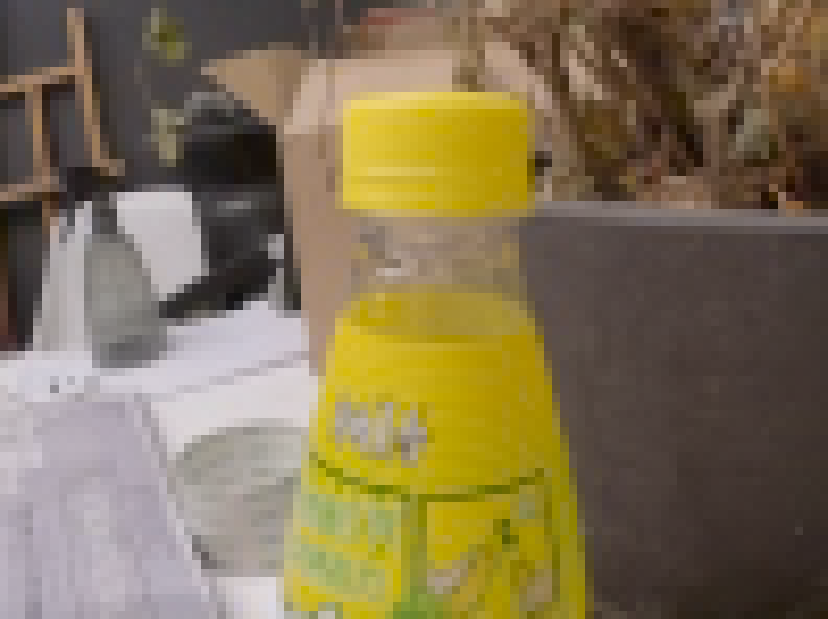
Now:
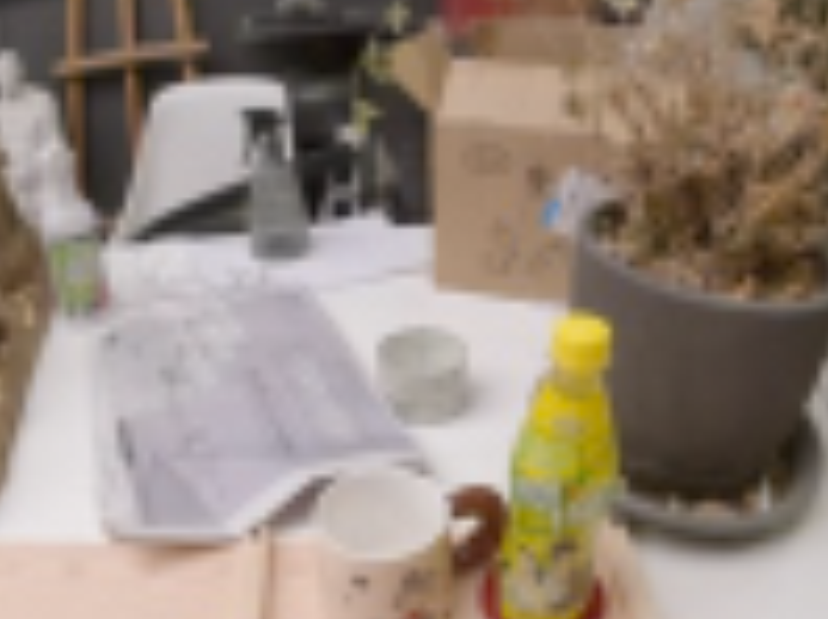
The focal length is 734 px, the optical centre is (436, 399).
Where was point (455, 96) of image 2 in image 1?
[310, 101]
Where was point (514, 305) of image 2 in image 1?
hidden
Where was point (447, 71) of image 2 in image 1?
[303, 77]
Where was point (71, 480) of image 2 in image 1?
out of view
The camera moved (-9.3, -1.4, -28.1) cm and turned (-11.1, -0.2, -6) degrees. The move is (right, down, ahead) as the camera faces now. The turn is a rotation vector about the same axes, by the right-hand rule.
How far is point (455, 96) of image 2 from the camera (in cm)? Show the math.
Match in image 1: (310, 101)
Lens distortion: too large to triangulate
Depth by eye ~ 79.1 cm
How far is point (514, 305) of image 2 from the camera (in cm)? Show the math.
Match in image 1: hidden, so can't triangulate
Depth by eye ~ 87.9 cm
